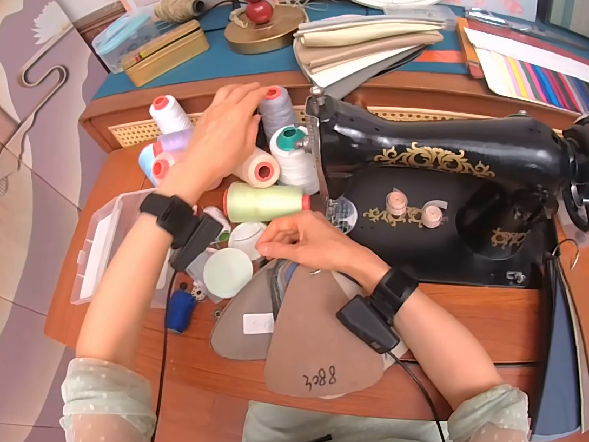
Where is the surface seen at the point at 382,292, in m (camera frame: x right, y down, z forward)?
(0.094, 0.074, 0.336)

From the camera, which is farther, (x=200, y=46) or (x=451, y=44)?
(x=200, y=46)

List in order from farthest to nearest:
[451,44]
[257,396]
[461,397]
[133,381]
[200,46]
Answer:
[200,46]
[451,44]
[257,396]
[461,397]
[133,381]

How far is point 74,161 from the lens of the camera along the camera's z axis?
94.3 centimetres

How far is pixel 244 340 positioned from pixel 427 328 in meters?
0.218

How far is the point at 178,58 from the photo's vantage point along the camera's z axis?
21.07 inches

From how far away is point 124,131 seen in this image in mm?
614

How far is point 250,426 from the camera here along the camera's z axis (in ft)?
1.785

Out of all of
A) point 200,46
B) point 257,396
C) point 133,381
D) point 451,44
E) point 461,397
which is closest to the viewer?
point 133,381

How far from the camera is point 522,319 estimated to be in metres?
0.335

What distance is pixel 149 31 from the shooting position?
0.625m

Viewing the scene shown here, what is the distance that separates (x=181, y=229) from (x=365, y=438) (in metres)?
0.513

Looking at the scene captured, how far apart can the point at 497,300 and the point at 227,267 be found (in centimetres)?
34.8

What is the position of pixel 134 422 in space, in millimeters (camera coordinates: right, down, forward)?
(-124, 158, 204)

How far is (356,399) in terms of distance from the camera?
32.4cm

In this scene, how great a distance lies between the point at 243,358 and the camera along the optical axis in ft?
1.235

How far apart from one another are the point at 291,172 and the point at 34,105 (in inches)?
34.47

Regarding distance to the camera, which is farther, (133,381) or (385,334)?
(385,334)

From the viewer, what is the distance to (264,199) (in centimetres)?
42.5

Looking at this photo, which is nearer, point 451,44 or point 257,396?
point 257,396

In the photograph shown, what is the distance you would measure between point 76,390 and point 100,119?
57.1 centimetres

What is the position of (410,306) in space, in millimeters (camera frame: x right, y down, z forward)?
(121, 86, 319)

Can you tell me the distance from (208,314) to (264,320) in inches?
2.96
